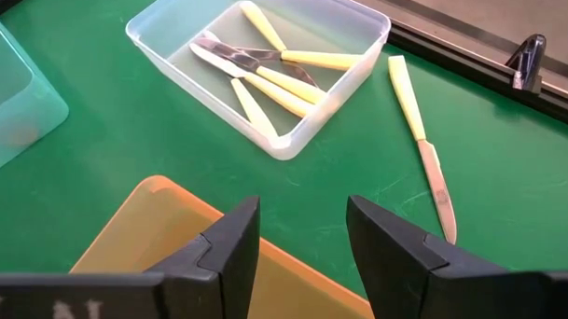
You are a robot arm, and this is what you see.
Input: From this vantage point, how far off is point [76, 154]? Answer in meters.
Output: 0.36 meters
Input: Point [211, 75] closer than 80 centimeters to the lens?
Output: yep
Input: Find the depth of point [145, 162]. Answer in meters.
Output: 0.35 meters
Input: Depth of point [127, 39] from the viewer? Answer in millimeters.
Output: 442 millimeters
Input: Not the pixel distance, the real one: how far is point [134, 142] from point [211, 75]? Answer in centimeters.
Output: 13 centimeters
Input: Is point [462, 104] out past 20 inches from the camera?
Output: nope
